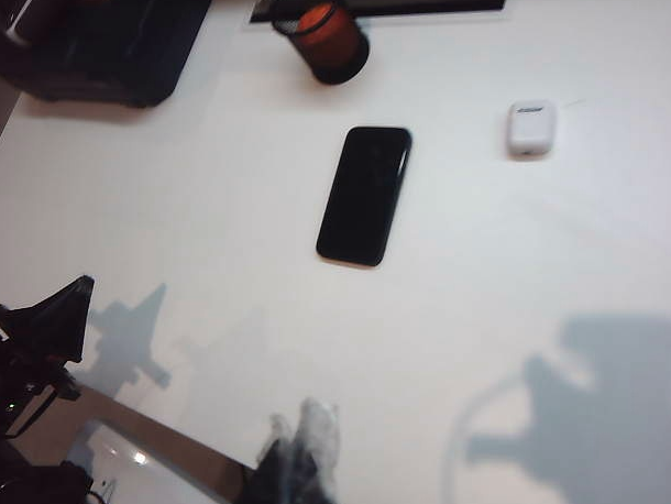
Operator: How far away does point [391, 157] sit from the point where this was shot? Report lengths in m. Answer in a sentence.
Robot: The photo places point [391, 157] at a depth of 0.56 metres.
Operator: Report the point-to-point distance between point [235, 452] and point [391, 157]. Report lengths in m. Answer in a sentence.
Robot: The direct distance between point [235, 452] and point [391, 157] works out to 0.36 metres.
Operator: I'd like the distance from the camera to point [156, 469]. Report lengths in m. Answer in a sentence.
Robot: Relative to the camera, point [156, 469] sits at a depth of 0.56 metres.
